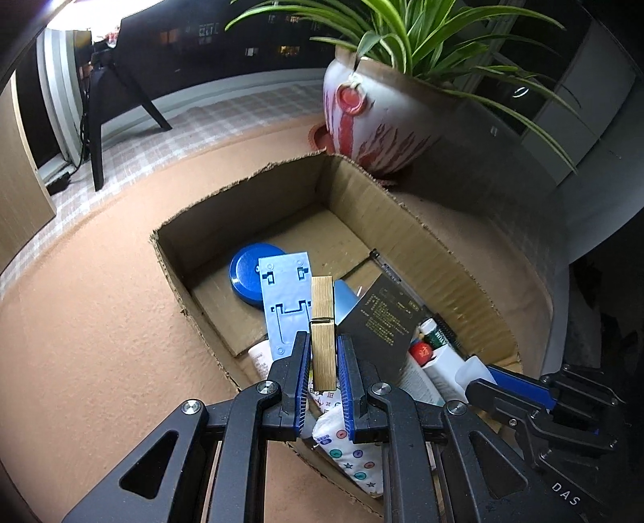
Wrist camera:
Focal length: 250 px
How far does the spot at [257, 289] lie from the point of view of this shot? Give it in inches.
6.9 in, roughly.
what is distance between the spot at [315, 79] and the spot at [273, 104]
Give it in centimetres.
Around 20.5 cm.
